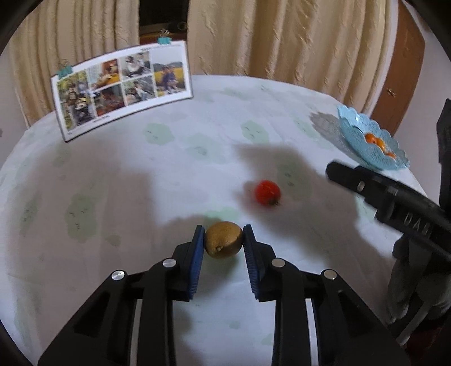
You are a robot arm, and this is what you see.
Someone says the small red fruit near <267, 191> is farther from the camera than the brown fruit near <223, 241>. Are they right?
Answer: yes
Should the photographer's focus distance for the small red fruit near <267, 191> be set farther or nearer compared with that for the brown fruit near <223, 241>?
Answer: farther
